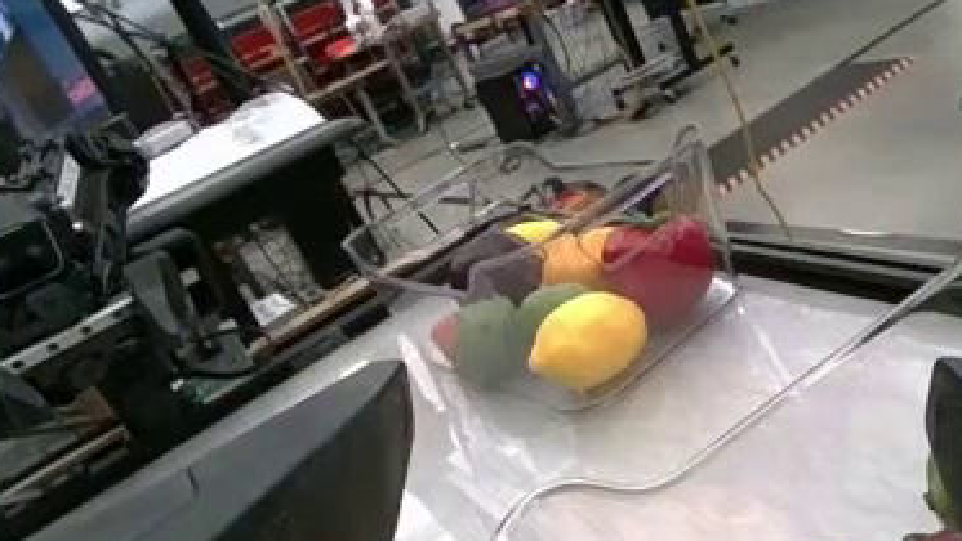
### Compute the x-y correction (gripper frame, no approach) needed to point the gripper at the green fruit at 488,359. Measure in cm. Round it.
left: 8 / down: 19

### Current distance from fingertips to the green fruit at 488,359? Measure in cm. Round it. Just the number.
44

